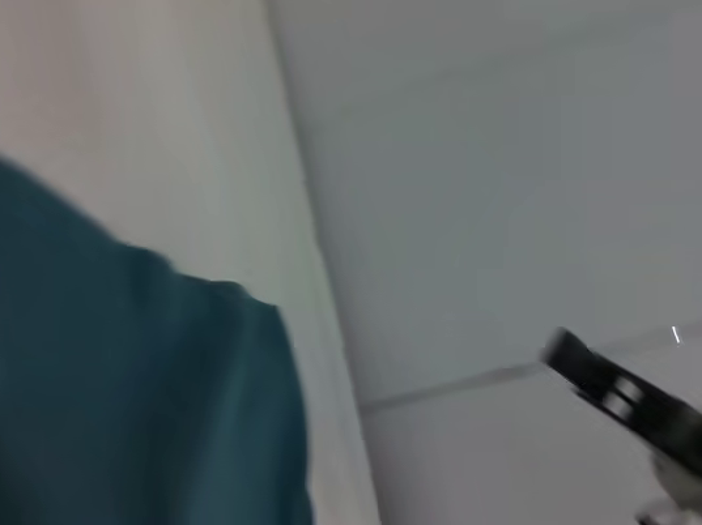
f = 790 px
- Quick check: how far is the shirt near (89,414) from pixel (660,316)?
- about 76.4 centimeters
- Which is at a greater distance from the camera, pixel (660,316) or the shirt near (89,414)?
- pixel (660,316)
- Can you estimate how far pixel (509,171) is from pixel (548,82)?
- about 12.6 centimeters
